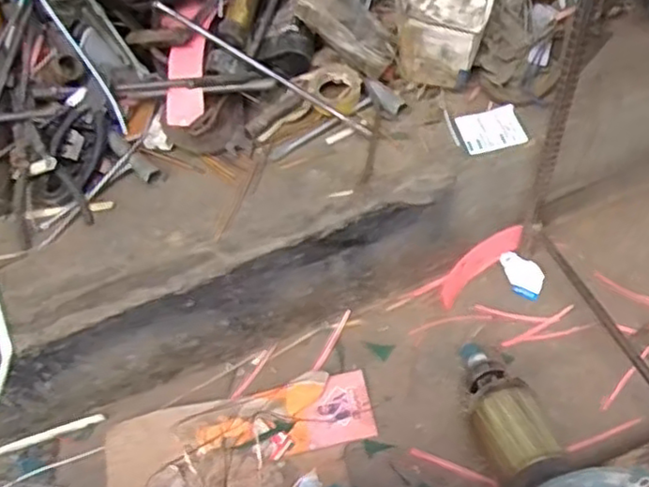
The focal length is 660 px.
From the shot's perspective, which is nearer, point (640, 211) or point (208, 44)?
point (208, 44)

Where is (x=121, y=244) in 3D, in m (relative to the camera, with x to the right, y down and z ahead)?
(-0.224, 0.006, 0.780)

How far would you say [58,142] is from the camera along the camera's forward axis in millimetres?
838

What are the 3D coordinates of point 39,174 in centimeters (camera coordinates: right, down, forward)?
(-31.7, -7.2, 81.3)

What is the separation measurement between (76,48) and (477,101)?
0.491 metres

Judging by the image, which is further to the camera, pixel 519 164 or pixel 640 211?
pixel 640 211

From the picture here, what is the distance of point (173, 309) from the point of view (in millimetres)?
758

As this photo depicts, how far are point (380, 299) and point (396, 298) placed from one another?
0.022m

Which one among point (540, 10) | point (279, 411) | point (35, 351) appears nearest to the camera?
point (35, 351)

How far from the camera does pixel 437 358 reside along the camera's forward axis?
83.3cm

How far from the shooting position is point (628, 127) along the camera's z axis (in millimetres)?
864

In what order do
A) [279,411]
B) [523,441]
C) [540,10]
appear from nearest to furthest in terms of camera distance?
1. [523,441]
2. [279,411]
3. [540,10]

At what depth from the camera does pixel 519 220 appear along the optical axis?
897 mm

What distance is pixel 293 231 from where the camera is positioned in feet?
2.509

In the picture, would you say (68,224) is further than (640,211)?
No

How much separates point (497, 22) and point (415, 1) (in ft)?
0.408

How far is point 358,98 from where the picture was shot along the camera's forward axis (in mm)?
855

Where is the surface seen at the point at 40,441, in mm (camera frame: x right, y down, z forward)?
(-347, 248, 833)

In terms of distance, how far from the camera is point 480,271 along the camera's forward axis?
900mm

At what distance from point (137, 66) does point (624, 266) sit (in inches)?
27.50

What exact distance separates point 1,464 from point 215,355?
0.282 meters

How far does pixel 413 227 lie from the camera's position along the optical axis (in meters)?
0.832

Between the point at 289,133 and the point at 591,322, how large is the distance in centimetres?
46.1
